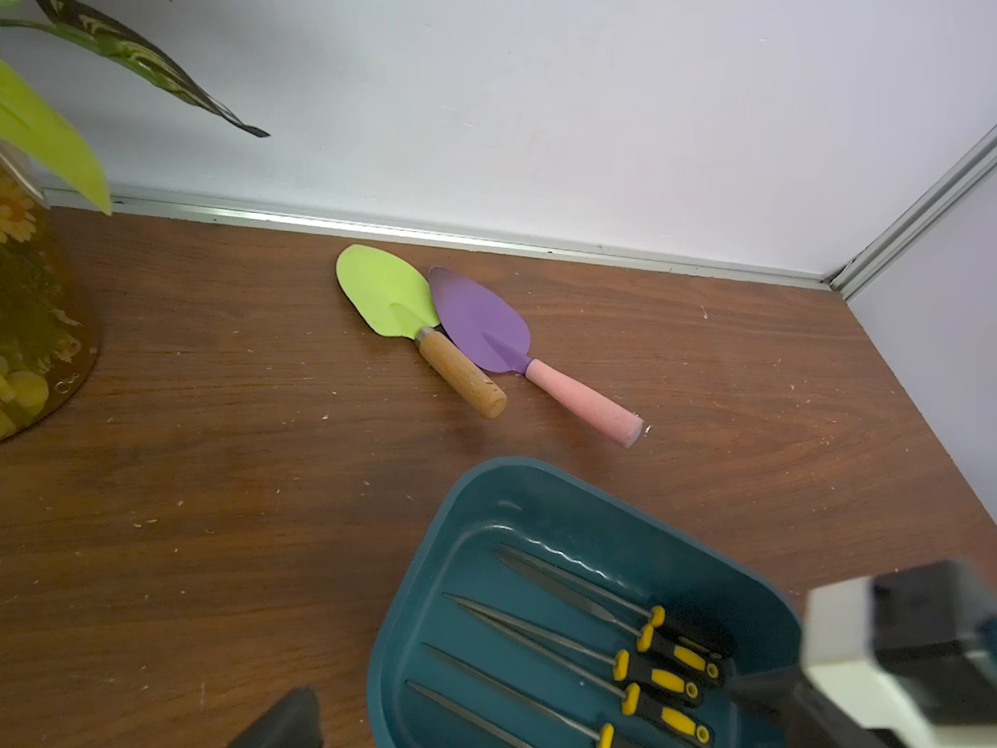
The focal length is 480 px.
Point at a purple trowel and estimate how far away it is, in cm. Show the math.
Location: (486, 329)
Endpoints: (428, 279), (620, 444)
Span in the image = √((620 - 428)² + (444 - 279)²) = 253 px
Real span ≈ 20.5 cm
Depth = focal length × real span / span in the image = 480 × 20.5 / 253 = 38.9 cm
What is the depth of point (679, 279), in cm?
57.0
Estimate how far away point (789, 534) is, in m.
0.43
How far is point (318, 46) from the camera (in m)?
0.32
